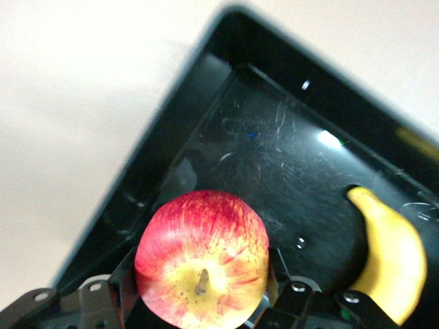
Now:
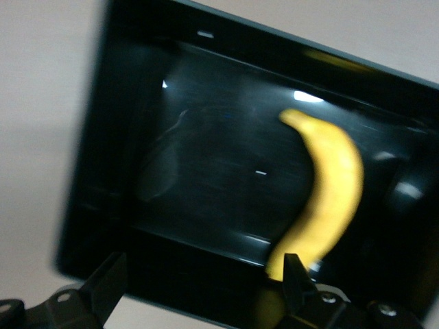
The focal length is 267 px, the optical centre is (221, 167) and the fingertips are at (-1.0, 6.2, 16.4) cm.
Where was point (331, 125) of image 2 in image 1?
[404, 219]
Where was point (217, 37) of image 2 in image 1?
[313, 89]
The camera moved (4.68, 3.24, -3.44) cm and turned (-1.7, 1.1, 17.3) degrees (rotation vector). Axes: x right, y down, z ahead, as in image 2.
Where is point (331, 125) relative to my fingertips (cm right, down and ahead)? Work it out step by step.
Match in image 1: (404, 219)
Lens distortion: small
With the camera's turn undone = (404, 219) rotated by (1.7, -1.1, -17.3) degrees = (402, 155)
Disparity in x = 402 - 331 = 71 px
Pixels from centre = 402 - 221 = 181 px
Depth = (focal length * move right - pixels from centre * move ahead) / disparity = (267 * 4.68 - 181 * (-3.44)) / 71 = (1249.56 - (-622.64)) / 71 = 1872.2 / 71 = 26.4 cm
Right of the camera = (x - centre x) * depth / focal length = (331 - 221) * 26.4 / 267 = 10.9 cm
Down from the camera = (y - centre y) * depth / focal length = (125 - 167) * 26.4 / 267 = -4.2 cm
From the fingertips = (right, down, depth) - fingertips = (10.9, -4.2, 26.4) - (-1.0, 6.2, 16.4) = (11.9, -10.4, 10.0) cm
If I closed now, would that point be between the fingertips? no
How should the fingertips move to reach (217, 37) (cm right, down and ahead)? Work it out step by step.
Match in image 1: (313, 89)
Lens distortion: small
With the camera's turn undone = (313, 89) rotated by (1.7, -1.1, -17.3) degrees = (280, 58)
Disparity in x = 280 - 217 = 63 px
Pixels from centre = 280 - 221 = 59 px
Depth = (focal length * move right - pixels from centre * move ahead) / disparity = (267 * 4.68 - 59 * (-3.44)) / 63 = (1249.56 - (-202.96)) / 63 = 1452.52 / 63 = 23.1 cm
Right of the camera = (x - centre x) * depth / focal length = (217 - 221) * 23.1 / 267 = -0.3 cm
Down from the camera = (y - centre y) * depth / focal length = (37 - 167) * 23.1 / 267 = -11.2 cm
From the fingertips = (right, down, depth) - fingertips = (-0.3, -11.2, 23.1) - (-1.0, 6.2, 16.4) = (0.7, -17.4, 6.7) cm
If I closed now, would that point be between the fingertips? no
